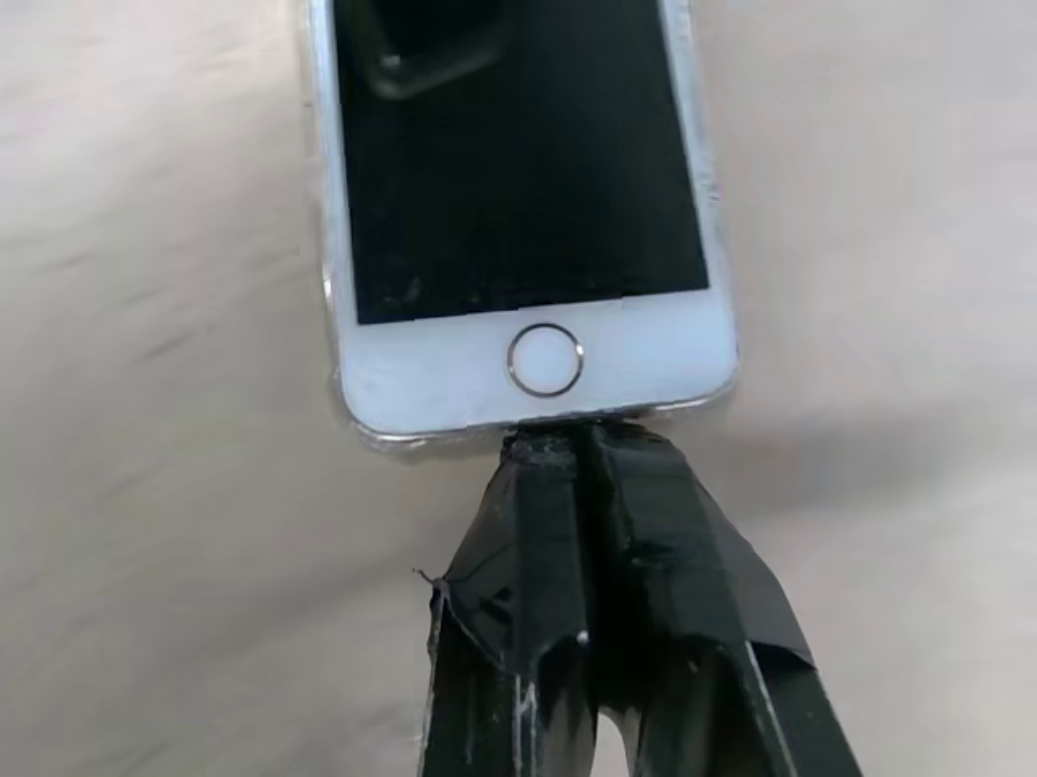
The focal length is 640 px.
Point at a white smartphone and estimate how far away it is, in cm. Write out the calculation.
Location: (524, 250)
Opposite edges: (322, 224), (711, 175)
Apparent span = √((711 - 322)² + (224 - 175)²) = 392 px
Physical span ≈ 5.9 cm
Distance from the camera = focal length · physical span / apparent span = 640 · 5.9 / 392 = 9.6 cm
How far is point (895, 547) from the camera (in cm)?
10.4
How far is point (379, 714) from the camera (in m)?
0.095
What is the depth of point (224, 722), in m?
0.094
